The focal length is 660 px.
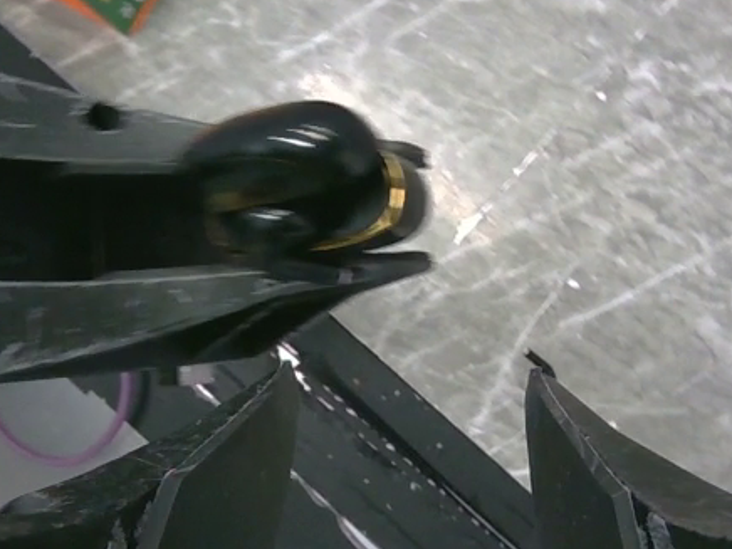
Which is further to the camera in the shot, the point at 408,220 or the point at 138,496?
the point at 408,220

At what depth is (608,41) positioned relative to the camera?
488 millimetres

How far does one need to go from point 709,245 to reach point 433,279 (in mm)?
202

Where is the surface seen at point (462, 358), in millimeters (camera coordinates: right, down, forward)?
(70, 61, 474)

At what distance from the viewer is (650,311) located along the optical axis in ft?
1.50

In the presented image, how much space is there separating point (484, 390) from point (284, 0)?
0.34 meters

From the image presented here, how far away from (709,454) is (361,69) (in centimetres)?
38.1

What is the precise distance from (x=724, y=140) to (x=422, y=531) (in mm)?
360

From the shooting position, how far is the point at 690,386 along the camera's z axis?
0.45m

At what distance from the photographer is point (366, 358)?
489mm

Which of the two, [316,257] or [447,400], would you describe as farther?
[447,400]

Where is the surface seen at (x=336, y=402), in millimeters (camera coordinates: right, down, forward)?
(-21, 94, 484)

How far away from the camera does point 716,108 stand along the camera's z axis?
470mm

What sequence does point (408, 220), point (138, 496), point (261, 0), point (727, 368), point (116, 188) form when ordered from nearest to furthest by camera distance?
point (138, 496) < point (408, 220) < point (116, 188) < point (727, 368) < point (261, 0)

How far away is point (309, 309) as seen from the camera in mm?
202

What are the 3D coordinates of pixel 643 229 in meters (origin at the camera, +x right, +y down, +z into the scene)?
(0.203, -0.033, 0.466)

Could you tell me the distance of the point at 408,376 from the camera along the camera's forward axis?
47.8 cm

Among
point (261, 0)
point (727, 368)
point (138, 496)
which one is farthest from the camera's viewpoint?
point (261, 0)

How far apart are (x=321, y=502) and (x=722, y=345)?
12.19 inches

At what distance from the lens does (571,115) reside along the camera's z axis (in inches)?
19.10

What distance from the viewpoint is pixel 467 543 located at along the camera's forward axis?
17.91 inches

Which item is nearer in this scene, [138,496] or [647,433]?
[138,496]

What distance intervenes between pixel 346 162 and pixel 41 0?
0.53 metres
